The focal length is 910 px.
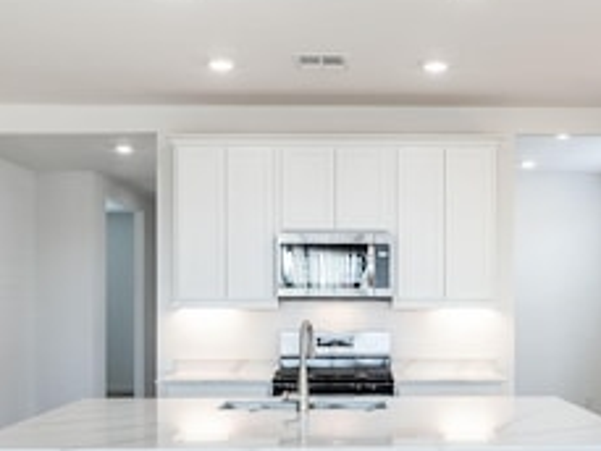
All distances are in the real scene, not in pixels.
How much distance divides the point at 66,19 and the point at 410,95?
91.2 inches

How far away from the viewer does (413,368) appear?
19.8 feet

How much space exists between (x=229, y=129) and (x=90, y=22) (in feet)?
6.41

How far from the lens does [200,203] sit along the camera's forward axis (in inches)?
234

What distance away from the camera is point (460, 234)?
19.1 feet

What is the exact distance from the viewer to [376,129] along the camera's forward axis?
20.5 ft

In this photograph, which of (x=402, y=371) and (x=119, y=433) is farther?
(x=402, y=371)

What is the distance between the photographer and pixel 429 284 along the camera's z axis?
5828 mm

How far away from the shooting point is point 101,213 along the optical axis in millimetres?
9594

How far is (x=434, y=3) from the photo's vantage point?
160 inches

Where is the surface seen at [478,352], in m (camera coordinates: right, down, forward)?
(1.24, 0.88, 6.18)

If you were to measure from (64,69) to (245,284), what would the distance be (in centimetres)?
168

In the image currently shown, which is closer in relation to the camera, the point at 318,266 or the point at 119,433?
the point at 119,433

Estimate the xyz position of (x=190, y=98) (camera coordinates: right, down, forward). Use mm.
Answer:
(-705, -819, 6100)

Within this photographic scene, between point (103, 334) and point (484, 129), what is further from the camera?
point (103, 334)

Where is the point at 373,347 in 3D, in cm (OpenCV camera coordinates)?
(51, 84, 615)

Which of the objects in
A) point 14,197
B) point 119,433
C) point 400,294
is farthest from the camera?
point 14,197

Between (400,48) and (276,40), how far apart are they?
0.64 metres

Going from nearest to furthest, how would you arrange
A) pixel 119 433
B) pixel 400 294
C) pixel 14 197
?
pixel 119 433, pixel 400 294, pixel 14 197

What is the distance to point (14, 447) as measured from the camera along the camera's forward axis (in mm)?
3056

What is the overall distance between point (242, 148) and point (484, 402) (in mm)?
2580

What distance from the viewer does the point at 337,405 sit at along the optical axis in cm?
467

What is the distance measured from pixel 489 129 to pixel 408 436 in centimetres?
344
